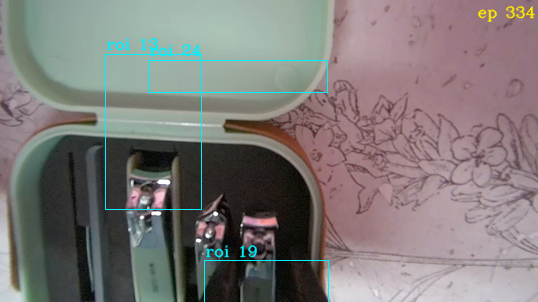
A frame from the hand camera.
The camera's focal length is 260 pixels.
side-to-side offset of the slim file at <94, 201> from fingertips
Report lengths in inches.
left: 2.5
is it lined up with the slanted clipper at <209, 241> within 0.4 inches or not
no
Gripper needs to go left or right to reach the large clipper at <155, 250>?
left
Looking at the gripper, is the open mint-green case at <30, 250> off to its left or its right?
left
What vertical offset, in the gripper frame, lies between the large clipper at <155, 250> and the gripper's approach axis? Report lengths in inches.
up: 0.2
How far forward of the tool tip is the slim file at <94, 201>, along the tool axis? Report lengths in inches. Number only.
0.4
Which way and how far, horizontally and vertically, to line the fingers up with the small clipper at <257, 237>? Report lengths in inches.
left: 0.1, up: 0.5
